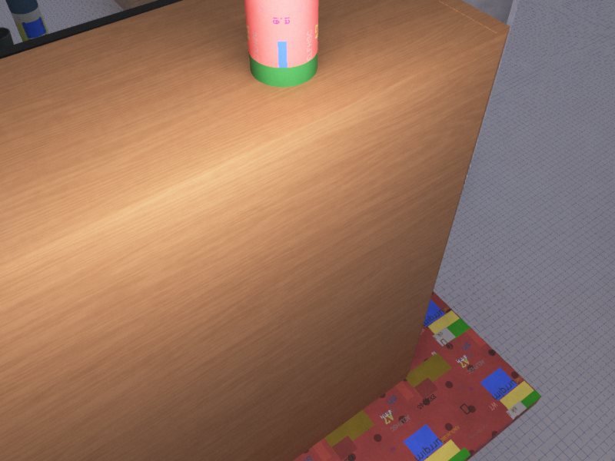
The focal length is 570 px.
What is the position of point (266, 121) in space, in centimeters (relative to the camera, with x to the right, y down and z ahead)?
(-2.6, -6.8, 35.6)

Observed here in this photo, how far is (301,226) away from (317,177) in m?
0.045

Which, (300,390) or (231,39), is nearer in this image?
(231,39)

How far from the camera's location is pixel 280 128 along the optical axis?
0.351 m

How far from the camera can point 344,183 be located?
42.1cm

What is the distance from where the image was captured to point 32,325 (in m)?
0.320

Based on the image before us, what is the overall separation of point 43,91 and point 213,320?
0.656 ft

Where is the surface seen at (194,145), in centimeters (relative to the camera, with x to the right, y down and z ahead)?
(-6.8, -5.1, 34.1)

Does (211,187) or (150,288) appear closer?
(211,187)

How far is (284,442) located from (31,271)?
1.598 feet

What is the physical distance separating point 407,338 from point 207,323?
0.379 meters

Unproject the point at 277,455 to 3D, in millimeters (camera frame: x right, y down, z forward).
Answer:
(-38, 286, 719)

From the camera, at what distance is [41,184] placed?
31.9 cm

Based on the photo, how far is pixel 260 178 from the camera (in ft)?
1.179

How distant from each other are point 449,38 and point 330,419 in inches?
20.74

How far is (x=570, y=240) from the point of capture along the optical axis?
1.875 m

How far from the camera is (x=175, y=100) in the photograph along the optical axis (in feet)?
1.215

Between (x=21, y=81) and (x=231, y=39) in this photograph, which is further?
(x=231, y=39)

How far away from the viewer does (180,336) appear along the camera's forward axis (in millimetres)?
417

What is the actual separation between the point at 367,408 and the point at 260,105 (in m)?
0.579

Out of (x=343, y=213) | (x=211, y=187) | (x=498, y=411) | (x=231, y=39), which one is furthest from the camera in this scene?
(x=498, y=411)

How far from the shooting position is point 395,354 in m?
0.752

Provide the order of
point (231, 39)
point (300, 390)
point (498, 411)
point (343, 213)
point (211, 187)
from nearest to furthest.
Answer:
point (211, 187), point (231, 39), point (343, 213), point (300, 390), point (498, 411)
